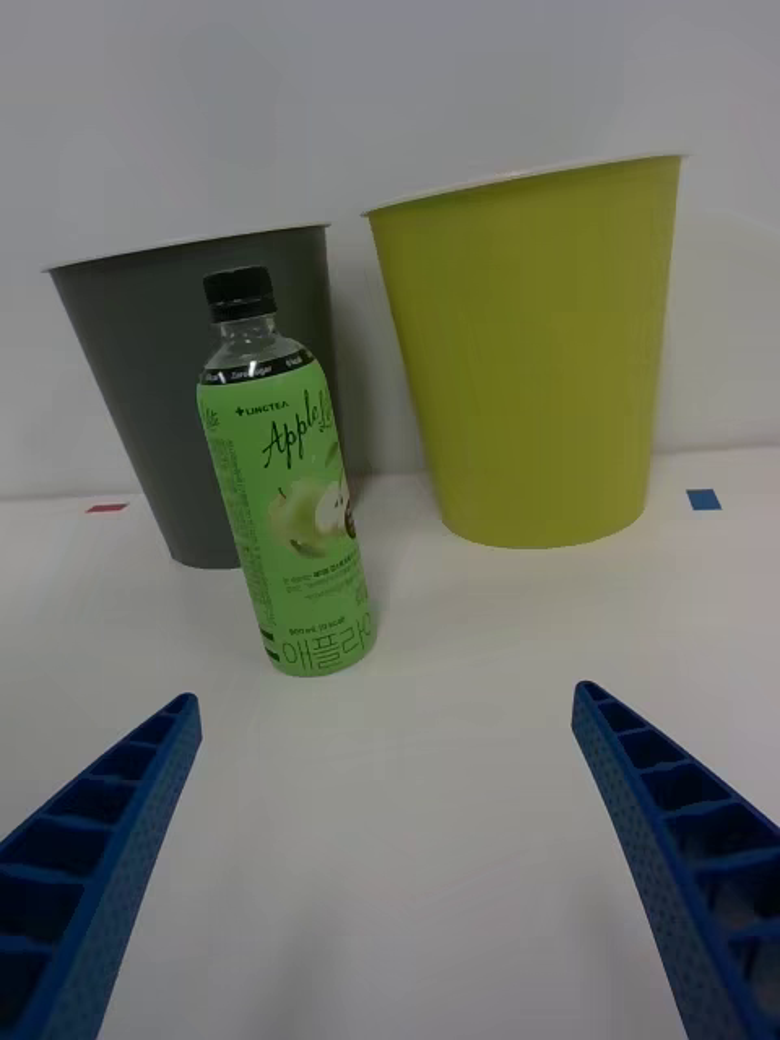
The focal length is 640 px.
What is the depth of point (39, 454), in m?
0.710
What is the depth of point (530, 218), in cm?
33.9
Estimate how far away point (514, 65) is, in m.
0.455
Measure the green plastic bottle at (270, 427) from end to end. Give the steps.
True size ≈ 20.7 cm
Edge pixels: (231, 270), (331, 672)
Size in the image = √((331 - 231)² + (672 - 270)²) = 414 px
